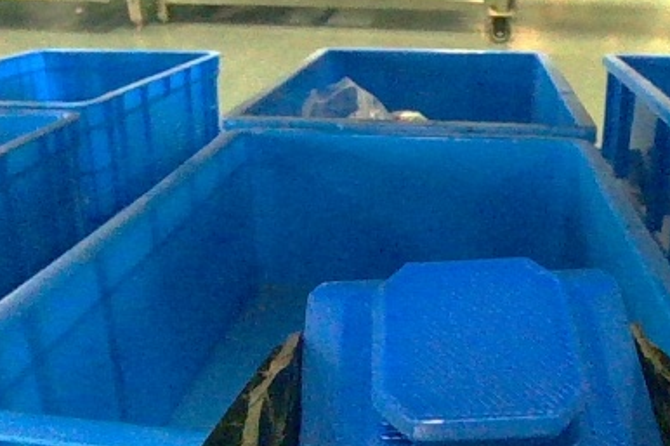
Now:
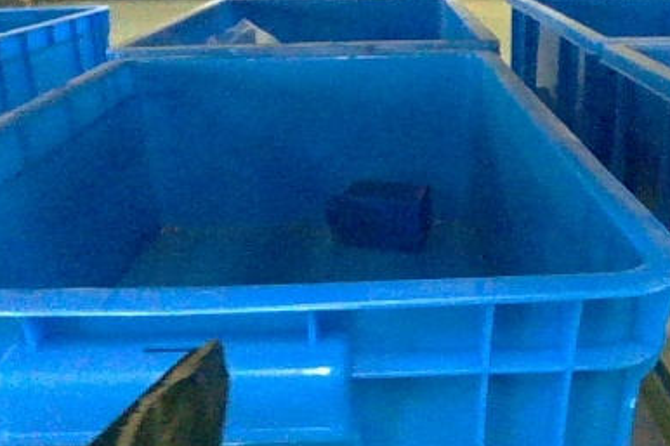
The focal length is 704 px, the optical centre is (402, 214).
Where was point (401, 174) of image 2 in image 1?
[491, 251]
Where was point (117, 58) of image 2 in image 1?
[232, 127]
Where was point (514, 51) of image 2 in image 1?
[608, 115]
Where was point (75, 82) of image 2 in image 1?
[197, 159]
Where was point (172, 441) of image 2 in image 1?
on the gripper
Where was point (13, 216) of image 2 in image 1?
[141, 294]
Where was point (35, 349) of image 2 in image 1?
out of view
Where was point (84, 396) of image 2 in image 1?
out of view
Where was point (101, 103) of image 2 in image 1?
[218, 175]
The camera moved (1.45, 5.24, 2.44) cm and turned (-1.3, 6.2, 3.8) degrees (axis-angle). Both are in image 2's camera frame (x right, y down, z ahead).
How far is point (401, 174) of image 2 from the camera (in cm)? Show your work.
Same point in image 1: (491, 251)
Lens distortion: small
Corrected for the turn = (491, 251) rotated by (1.3, -6.2, -3.8) degrees = (416, 231)
Shift in y = 231 - 174 = 57 px
Pixels from centre = 231 - 214 = 17 px
Depth = (focal length * move down - pixels from centre * move ahead) / shift = (704 * 5.24 - 17 * 2.44) / 57 = (3688.96 - 41.48) / 57 = 3647.48 / 57 = 64.0 cm
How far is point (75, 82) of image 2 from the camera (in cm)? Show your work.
Same point in image 1: (197, 159)
Lens distortion: small
Corrected for the turn = (197, 159) rotated by (1.3, -6.2, -3.8) degrees = (107, 157)
Shift in y = 157 - 82 = 75 px
Pixels from centre = 157 - 214 = -57 px
Depth = (focal length * move down - pixels from centre * move ahead) / shift = (704 * 5.24 - (-57) * 2.44) / 75 = (3688.96 - (-139.08)) / 75 = 3828.04 / 75 = 51.0 cm
